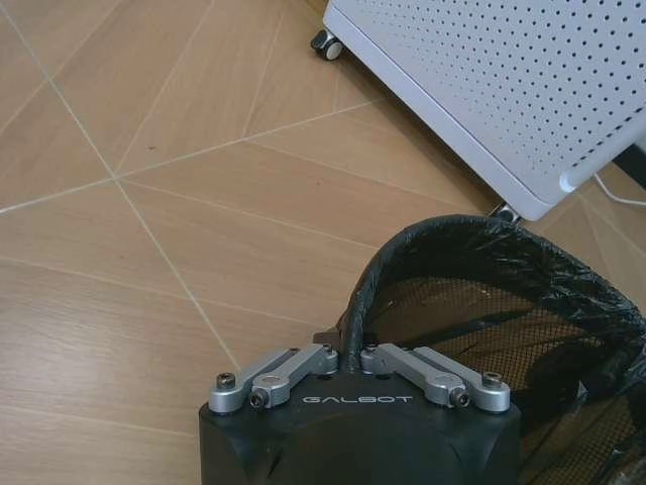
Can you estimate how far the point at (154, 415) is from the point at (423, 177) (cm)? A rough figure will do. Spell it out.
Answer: fifty-five centimetres
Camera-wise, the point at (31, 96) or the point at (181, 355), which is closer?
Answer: the point at (181, 355)
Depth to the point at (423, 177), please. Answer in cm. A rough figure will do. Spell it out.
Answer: seventy-one centimetres
